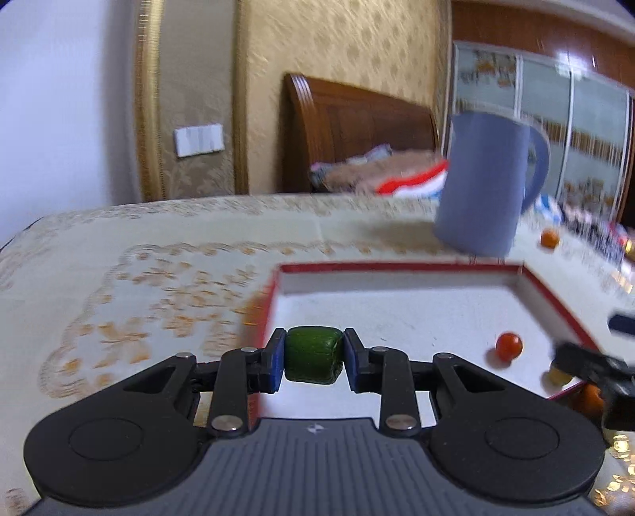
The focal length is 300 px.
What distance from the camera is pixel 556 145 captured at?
2.300 meters

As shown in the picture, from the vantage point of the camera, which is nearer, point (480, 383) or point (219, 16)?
point (480, 383)

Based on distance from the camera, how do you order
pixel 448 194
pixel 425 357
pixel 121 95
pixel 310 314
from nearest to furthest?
pixel 425 357 → pixel 310 314 → pixel 448 194 → pixel 121 95

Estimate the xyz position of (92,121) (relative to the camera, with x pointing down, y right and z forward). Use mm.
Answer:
(-418, -651, 613)

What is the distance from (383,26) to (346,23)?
452 millimetres

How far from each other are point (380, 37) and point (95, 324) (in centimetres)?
203.4

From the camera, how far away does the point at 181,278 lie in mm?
330

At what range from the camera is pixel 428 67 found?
2.111 meters

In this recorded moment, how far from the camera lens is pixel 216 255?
1.261 feet

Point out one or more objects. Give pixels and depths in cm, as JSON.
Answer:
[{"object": "red-rimmed white tray", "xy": [397, 267], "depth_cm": 31.4}]

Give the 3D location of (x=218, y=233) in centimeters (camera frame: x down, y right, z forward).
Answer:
(-4.6, -14.9, 44.0)

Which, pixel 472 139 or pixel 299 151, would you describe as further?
pixel 299 151

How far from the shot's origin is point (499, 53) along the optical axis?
228.9cm

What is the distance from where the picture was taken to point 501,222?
396mm

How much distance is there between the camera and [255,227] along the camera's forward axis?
467 millimetres

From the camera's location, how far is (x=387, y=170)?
4.078ft

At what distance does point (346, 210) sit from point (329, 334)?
437mm

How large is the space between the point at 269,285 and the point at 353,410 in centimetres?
13.3
